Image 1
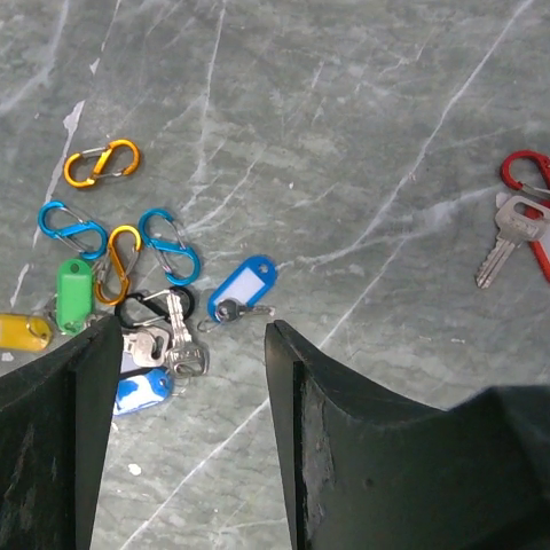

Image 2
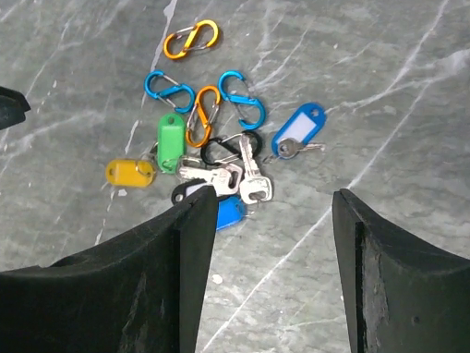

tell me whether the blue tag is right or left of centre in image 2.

Right

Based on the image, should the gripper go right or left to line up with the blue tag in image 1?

Left

